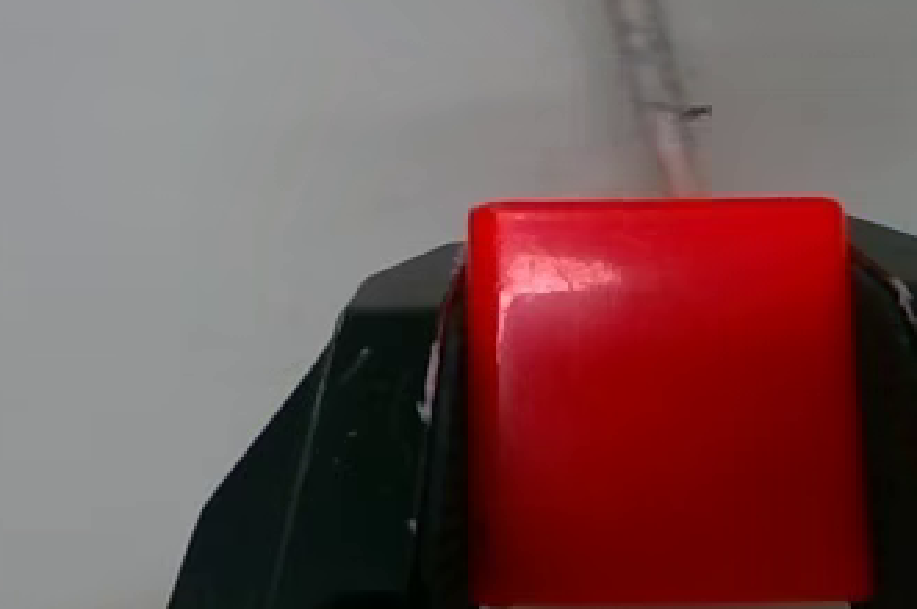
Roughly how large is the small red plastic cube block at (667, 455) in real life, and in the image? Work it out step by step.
Physical span ≈ 2.9 cm
Endpoints: (663, 200), (670, 601)
Span in the image = √((670 − 663)² + (601 − 200)²) = 401 px
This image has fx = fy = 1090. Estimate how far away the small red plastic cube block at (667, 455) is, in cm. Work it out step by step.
Depth = focal length × physical span / span in the image = 1090 × 2.9 / 401 = 7.9 cm
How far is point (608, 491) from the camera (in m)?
0.077
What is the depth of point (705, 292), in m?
0.080
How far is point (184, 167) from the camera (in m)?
0.118
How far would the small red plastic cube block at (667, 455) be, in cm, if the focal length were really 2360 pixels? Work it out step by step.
Depth = focal length × physical span / span in the image = 2360 × 2.9 / 401 = 17.1 cm
